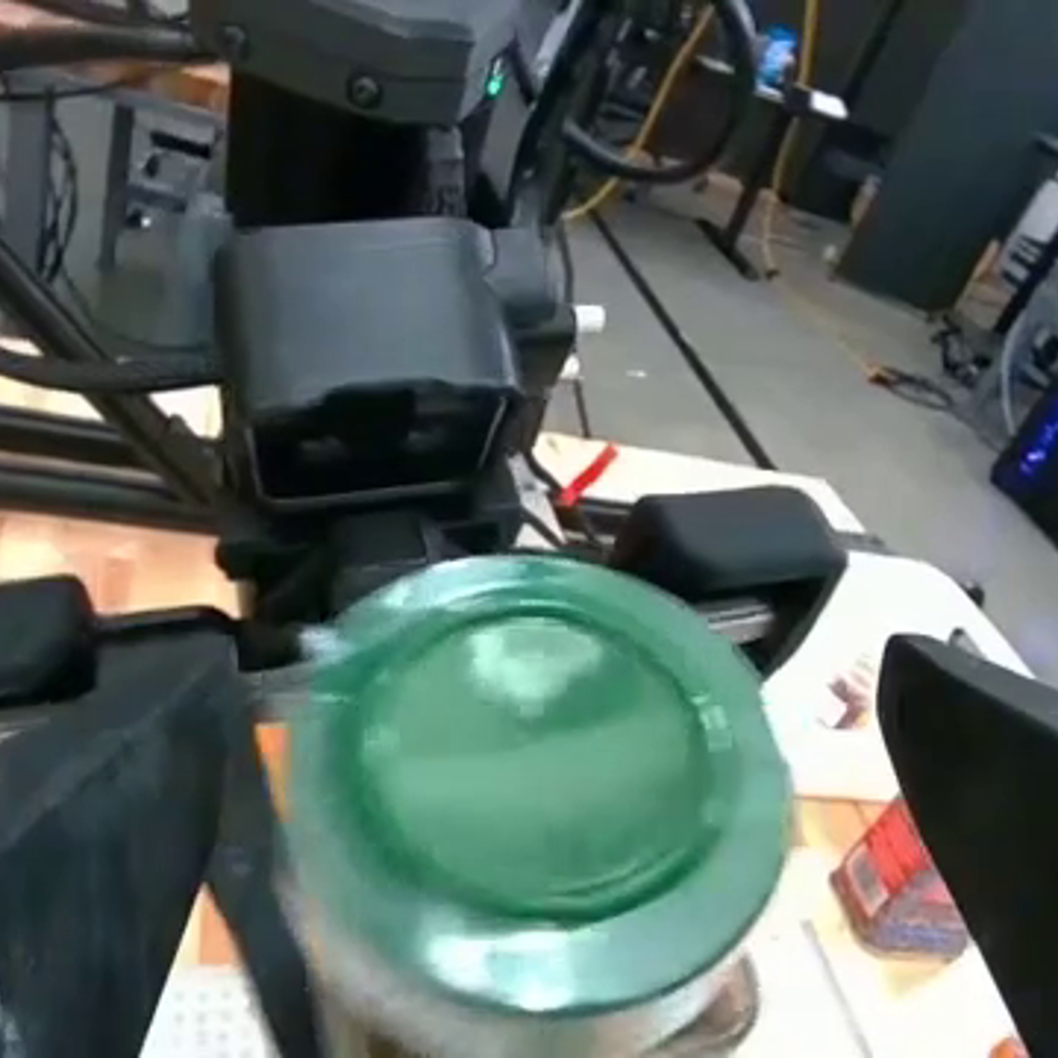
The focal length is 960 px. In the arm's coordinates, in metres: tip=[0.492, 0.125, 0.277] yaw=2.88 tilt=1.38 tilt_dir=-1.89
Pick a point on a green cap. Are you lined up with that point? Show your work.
Green cap: pixel (542, 747)
Where the gripper would land, going straight down: (586, 684)
Gap right in the picture ≈ -0.008 m
Gap up in the picture ≈ -0.019 m
Picture right, in the arm's axes = (cos(yaw), sin(yaw)) = (cos(2.88), sin(2.88)) = (-0.966, 0.259)
Picture up, in the arm's axes = (-sin(yaw), cos(yaw)) = (-0.259, -0.966)
Move = gap right × picture right + gap up × picture up = -0.008 × (-0.966, 0.259) + (-0.019) × (-0.259, -0.966) = (0.013, 0.016) m
Target = tip + move = (0.492, 0.125) + (0.013, 0.016) = (0.505, 0.141) m
Length of the move = √(0.013² + 0.016²) = 0.021 m
Lined up (within 0.02 m)? 0.021 ≥ 0.02, so no
